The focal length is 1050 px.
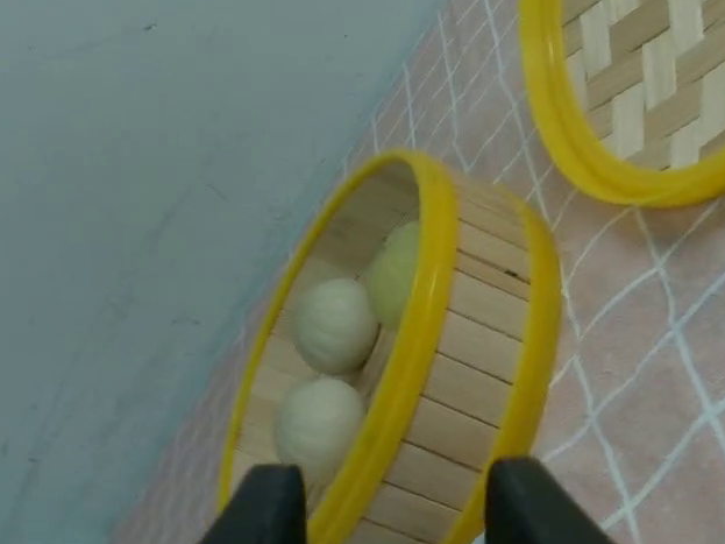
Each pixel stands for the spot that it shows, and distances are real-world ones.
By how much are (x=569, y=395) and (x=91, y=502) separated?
73.9cm

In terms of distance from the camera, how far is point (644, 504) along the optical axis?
1.149ft

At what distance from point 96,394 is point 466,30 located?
49.8 cm

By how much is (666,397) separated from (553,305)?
0.316ft

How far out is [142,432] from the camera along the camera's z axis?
100.7cm

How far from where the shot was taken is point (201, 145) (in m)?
0.86

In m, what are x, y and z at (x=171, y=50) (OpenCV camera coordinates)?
(-0.149, -0.172, 0.819)

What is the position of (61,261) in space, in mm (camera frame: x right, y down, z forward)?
(-259, -9, 903)

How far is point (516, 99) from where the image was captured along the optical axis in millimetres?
583

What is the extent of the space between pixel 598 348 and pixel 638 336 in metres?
0.03

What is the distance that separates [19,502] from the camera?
1030mm

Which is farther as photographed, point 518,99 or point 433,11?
point 433,11

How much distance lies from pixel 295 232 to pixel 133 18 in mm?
225

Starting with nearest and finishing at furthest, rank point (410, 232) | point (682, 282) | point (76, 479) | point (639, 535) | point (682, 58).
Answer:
point (639, 535)
point (682, 282)
point (682, 58)
point (410, 232)
point (76, 479)

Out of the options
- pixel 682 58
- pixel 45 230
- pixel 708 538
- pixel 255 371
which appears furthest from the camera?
pixel 45 230

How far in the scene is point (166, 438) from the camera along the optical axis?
100.4cm

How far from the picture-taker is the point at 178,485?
36.52 inches

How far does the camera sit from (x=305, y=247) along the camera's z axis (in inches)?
24.05

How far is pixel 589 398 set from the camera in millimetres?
402

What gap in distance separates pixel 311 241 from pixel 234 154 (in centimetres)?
28.4

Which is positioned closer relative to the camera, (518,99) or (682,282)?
(682,282)

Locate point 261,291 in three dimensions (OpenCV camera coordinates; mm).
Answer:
(-89, 17, 927)
